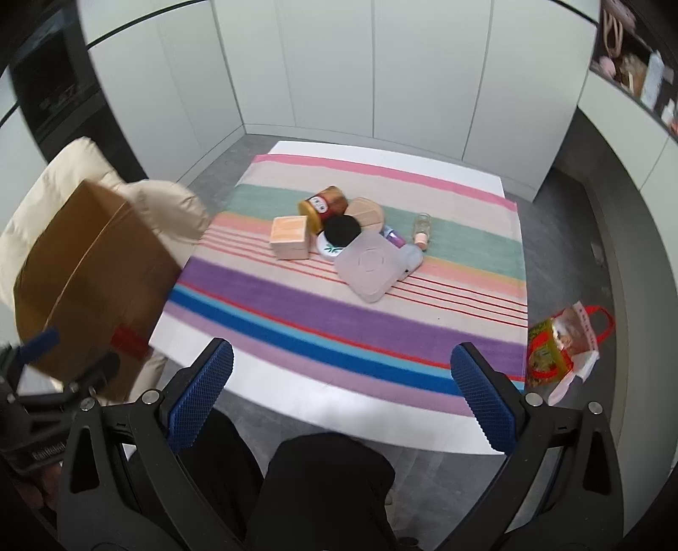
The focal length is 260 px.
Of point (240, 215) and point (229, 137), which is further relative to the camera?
point (229, 137)

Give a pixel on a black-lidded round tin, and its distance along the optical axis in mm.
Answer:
(338,237), 385 mm

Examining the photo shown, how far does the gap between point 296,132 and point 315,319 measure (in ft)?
4.540

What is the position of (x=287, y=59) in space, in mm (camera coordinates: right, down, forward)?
(-266, -1052, 990)

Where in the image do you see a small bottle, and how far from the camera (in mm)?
(422, 231), 389 mm

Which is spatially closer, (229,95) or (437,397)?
(437,397)

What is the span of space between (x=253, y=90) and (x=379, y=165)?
4.057 feet

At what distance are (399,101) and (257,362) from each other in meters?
1.185

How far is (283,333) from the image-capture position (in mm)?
335

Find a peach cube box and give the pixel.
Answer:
(289, 236)

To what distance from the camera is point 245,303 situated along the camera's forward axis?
14.24 inches

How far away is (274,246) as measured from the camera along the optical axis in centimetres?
36.9

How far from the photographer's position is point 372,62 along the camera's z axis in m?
0.885

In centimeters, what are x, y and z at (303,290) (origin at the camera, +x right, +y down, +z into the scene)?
(-5.2, 3.3, 36.8)

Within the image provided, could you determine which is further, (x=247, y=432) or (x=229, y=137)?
(x=229, y=137)

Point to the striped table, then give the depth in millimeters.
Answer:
(297,407), 283 millimeters

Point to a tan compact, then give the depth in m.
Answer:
[365, 214], 0.386 m

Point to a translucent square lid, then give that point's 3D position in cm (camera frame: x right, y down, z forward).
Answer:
[370,267], at (4.0, 0.0, 34.8)

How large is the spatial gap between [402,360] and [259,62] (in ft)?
4.987

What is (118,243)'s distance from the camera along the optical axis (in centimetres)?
26.3

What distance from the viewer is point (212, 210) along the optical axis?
1152mm

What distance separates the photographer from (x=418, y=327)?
32.9 cm

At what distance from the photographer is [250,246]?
16.41 inches
